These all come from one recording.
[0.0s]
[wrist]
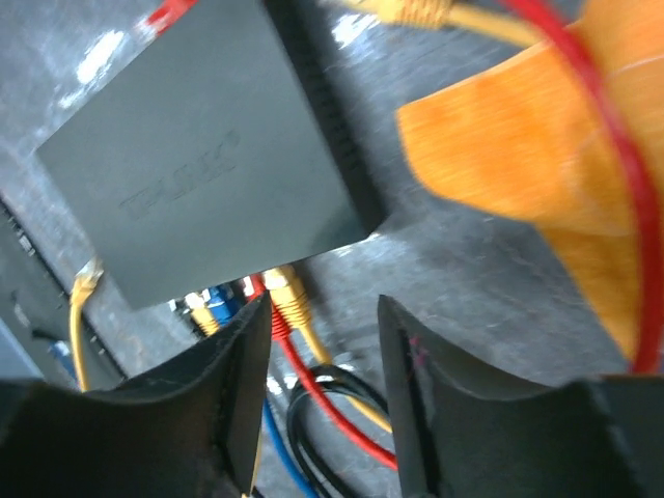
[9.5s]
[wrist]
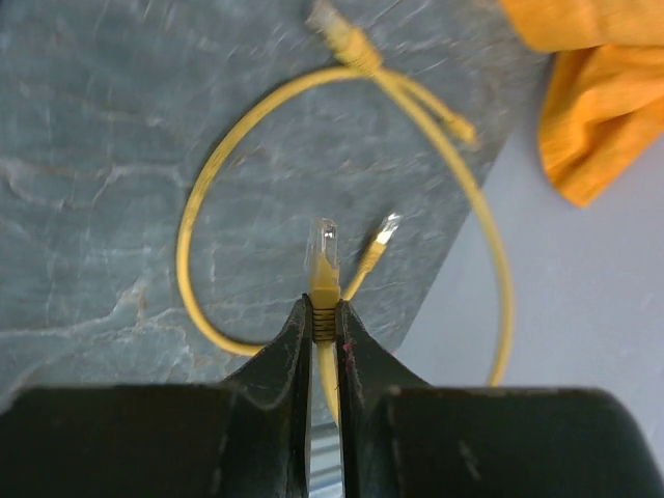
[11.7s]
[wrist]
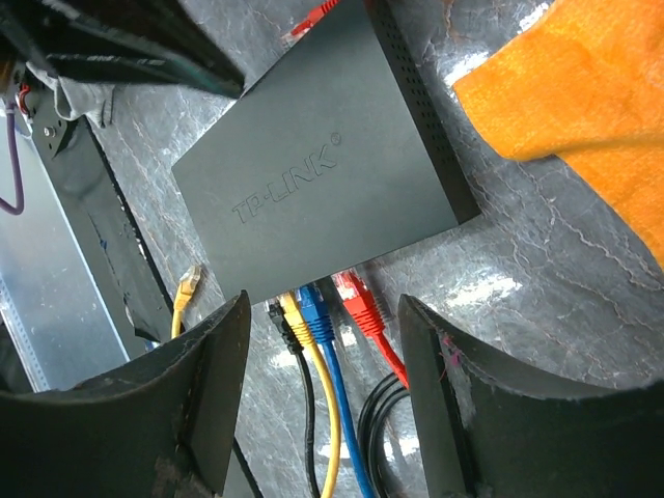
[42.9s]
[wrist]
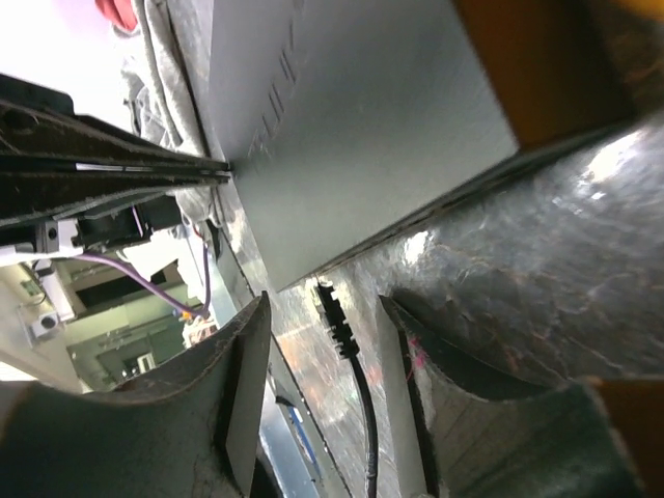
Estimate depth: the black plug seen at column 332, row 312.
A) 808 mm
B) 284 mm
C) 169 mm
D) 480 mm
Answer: C
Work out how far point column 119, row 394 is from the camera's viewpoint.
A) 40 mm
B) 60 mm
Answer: B
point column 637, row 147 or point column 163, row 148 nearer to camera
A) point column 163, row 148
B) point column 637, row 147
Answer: B
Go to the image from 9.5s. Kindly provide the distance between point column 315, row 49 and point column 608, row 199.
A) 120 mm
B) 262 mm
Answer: B
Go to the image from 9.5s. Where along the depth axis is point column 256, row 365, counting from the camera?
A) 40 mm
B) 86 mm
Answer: B
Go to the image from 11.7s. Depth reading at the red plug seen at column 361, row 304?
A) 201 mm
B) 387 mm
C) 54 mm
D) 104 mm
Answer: A
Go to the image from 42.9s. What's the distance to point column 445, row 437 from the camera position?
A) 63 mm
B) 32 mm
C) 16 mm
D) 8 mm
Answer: A
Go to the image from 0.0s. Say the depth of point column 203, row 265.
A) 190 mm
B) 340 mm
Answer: A
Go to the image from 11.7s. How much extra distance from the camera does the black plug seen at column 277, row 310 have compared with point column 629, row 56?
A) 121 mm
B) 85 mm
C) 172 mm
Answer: A
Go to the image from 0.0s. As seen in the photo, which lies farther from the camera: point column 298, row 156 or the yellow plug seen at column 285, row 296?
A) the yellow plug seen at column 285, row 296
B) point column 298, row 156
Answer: A
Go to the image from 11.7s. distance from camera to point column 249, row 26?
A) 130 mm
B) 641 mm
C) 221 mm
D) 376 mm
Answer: C
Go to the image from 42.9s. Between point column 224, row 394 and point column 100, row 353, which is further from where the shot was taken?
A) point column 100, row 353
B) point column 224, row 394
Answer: A
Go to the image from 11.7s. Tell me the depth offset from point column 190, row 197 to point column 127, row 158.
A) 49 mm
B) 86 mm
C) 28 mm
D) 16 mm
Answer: B
